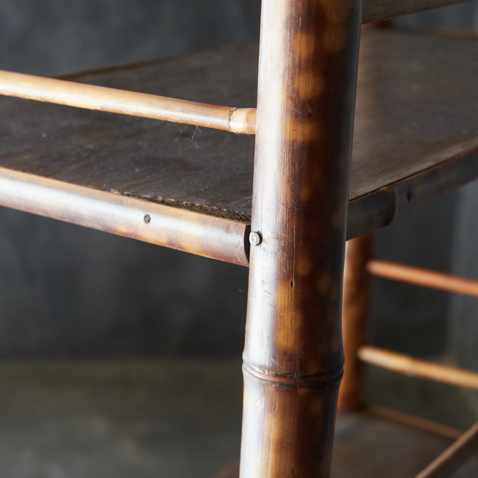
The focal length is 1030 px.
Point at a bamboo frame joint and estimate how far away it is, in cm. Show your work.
Location: (293, 378)
Edge pixels: (242, 368), (340, 379)
Apparent size = √((340 − 242)² + (379 − 368)²) = 99 px
True size ≈ 3.5 cm
Depth = focal length × true size ÷ apparent size = 1030 × 3.5 ÷ 99 = 36.4 cm
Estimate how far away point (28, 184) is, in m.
0.399
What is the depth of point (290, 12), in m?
0.341
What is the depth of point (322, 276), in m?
0.359
